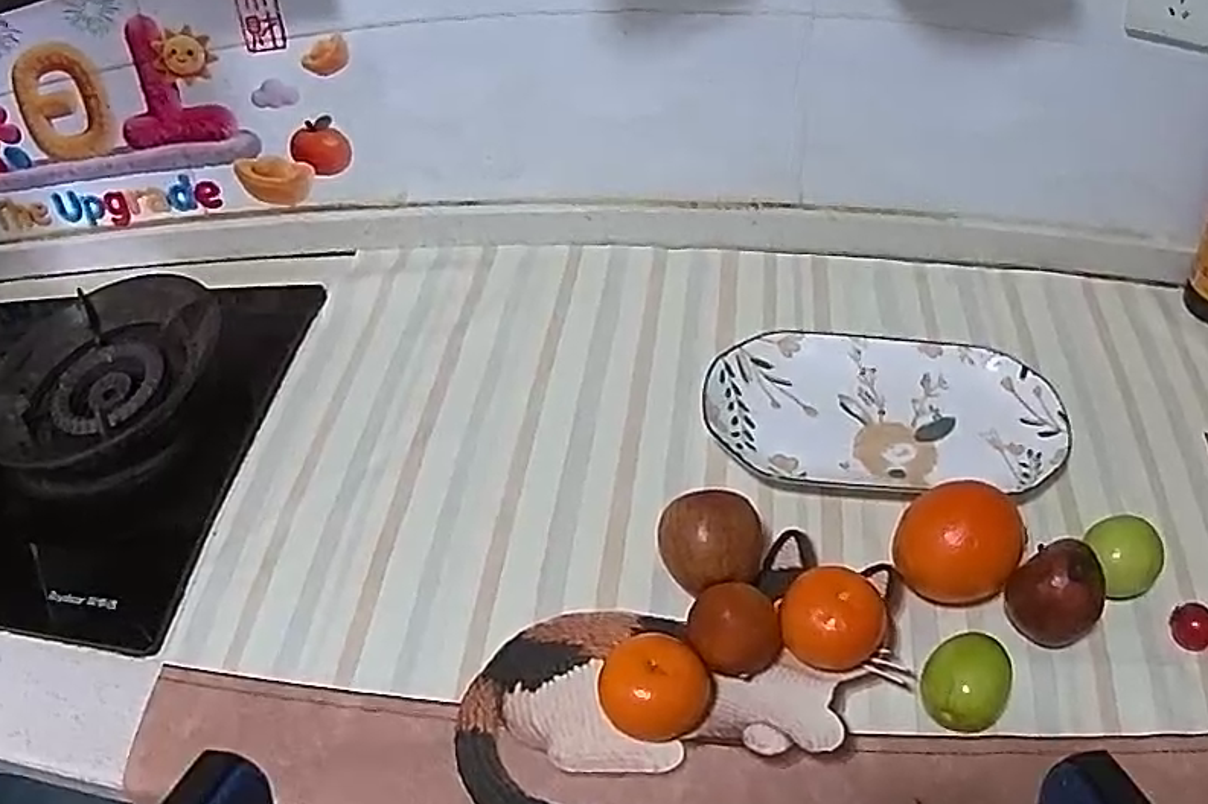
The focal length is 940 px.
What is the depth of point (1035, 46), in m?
0.659
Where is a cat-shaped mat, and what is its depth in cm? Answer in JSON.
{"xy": [552, 685], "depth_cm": 55.5}
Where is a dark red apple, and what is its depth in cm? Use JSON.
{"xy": [1054, 594], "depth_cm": 52.4}
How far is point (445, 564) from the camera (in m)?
0.617
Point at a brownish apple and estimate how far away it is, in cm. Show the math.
Position in the image: (709, 538)
Endpoints: (658, 551), (765, 528)
Size in pixels = √((765 − 658)² + (551 − 528)²) = 109 px
Physical size ≈ 6.8 cm
Depth = focal length × physical size / size in pixels = 940 × 6.8 / 109 = 58.6 cm
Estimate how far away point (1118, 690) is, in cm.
53.2
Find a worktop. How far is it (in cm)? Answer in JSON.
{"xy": [491, 393], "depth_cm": 72.5}
